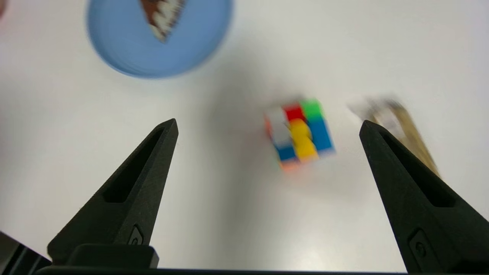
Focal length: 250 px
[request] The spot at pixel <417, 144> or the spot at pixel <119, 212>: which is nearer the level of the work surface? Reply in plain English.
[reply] The one that's lower is the spot at pixel <417, 144>.
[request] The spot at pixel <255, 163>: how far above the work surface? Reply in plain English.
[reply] Measured up from the work surface, the spot at pixel <255, 163> is at 0.0 cm.
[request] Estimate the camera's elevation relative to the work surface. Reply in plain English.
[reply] The lens's height over the work surface is 30.5 cm.
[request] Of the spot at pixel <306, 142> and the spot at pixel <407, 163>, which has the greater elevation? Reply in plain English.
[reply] The one that's higher is the spot at pixel <407, 163>.
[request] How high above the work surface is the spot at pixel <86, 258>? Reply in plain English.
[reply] The spot at pixel <86, 258> is 24.8 cm above the work surface.
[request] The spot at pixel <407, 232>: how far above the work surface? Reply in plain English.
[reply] Relative to the work surface, the height of the spot at pixel <407, 232> is 21.5 cm.
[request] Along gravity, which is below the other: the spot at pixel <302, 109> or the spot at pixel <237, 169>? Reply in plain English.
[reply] The one that's lower is the spot at pixel <237, 169>.
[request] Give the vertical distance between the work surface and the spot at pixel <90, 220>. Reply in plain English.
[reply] Measured up from the work surface, the spot at pixel <90, 220> is at 23.8 cm.
